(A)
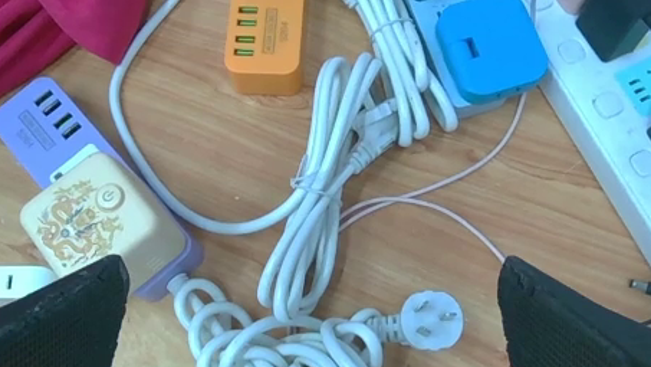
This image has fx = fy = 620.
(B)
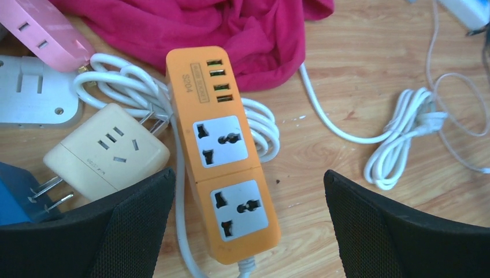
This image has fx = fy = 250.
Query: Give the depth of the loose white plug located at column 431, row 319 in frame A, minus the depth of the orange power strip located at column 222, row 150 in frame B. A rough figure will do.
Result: 17 centimeters
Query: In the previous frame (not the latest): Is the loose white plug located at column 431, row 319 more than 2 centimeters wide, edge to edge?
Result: Yep
